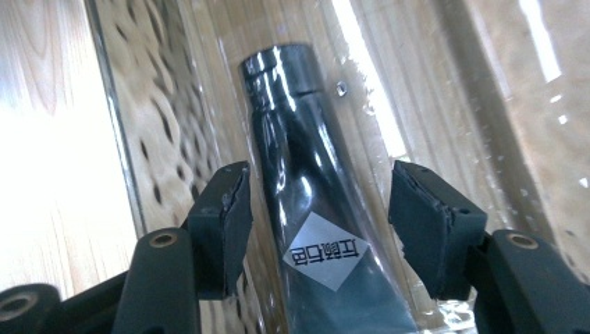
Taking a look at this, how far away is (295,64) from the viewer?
125 millimetres

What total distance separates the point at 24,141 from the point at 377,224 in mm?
225

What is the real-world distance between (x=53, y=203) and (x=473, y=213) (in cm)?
22.5

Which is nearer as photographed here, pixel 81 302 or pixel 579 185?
pixel 81 302

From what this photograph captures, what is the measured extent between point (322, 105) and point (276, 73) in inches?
0.92

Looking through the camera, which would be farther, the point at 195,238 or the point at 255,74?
the point at 255,74

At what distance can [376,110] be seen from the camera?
0.513 feet

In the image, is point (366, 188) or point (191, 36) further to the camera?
point (191, 36)

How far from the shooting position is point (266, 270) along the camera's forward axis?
0.161 metres

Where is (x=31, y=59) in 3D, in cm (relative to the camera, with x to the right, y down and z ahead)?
(-17.2, -7.0, 19.6)

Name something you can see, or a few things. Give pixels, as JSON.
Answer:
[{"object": "tube", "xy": [299, 159]}]

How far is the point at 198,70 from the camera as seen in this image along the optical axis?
0.175 meters

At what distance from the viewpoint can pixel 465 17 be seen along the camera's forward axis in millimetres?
151

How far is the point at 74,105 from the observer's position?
189 millimetres

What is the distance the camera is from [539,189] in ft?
0.458

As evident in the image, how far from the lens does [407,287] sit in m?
0.149

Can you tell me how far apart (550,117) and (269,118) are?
0.125 metres

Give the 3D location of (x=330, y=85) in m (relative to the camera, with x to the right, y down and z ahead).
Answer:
(0.019, -0.043, 0.161)
